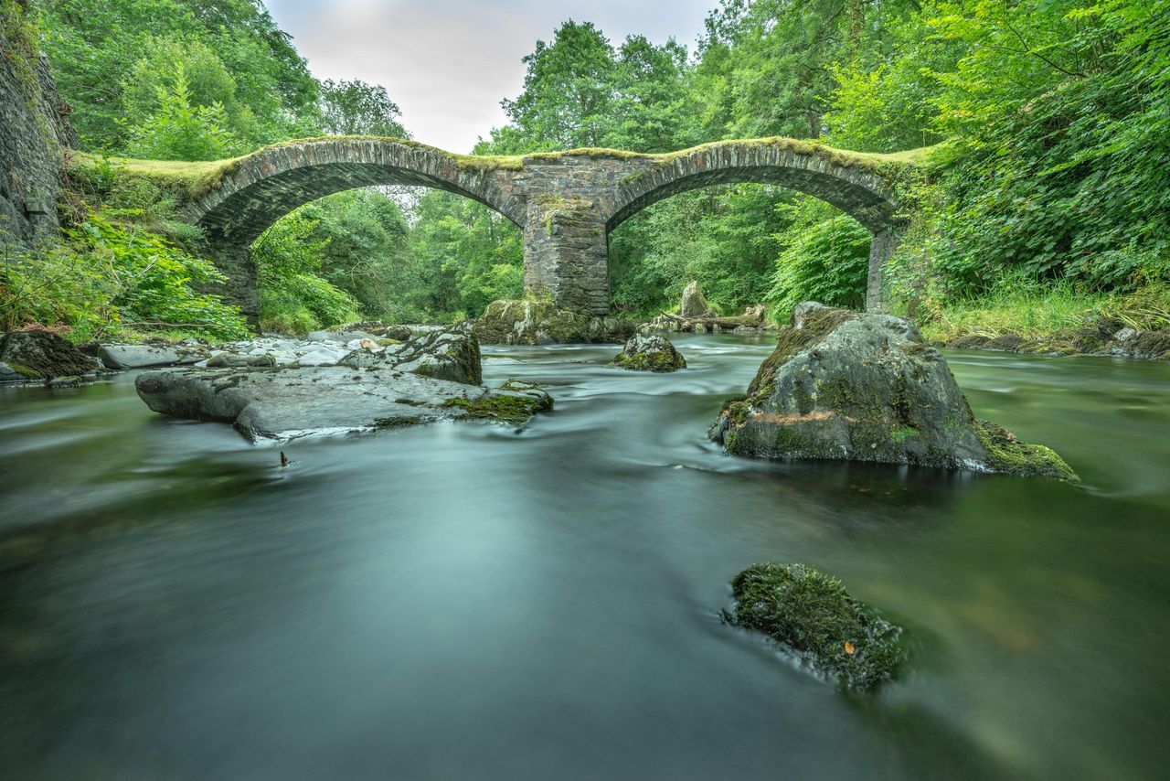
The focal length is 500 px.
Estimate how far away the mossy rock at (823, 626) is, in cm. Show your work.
Edges: (734, 576), (900, 665)
Actual span ≈ 34.1 cm
Span in pixels = √((900 - 734)² + (665 - 576)²) = 188 px
Depth = focal length × actual span / span in pixels = 500 × 34.1 / 188 = 90.7 cm
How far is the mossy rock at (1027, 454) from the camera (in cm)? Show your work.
Edges: (979, 437), (1079, 481)
Actual span ≈ 40.3 cm
Span in pixels = √((1079 - 979)² + (481 - 437)²) = 109 px
Depth = focal length × actual span / span in pixels = 500 × 40.3 / 109 = 184.9 cm
